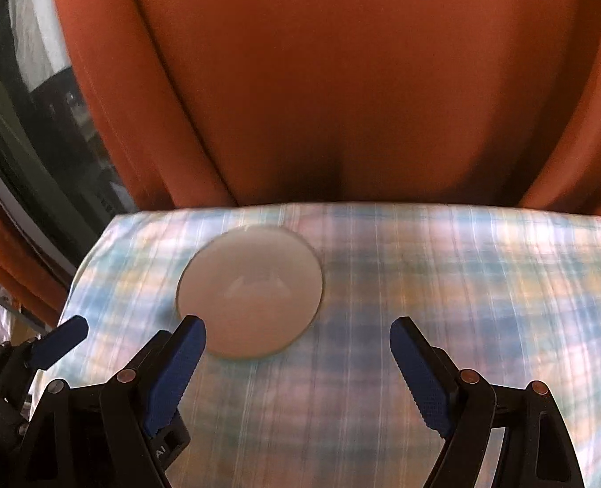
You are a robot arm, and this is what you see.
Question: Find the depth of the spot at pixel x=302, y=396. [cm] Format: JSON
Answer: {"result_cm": 21.4}

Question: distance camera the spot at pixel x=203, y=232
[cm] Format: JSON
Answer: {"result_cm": 34.4}

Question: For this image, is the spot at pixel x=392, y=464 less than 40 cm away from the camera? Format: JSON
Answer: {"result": true}

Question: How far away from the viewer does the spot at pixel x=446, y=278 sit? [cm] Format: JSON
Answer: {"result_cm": 26.8}

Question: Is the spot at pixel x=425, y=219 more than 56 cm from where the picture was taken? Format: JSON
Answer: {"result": false}

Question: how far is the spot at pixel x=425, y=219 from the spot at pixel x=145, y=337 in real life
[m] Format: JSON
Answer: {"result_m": 0.361}

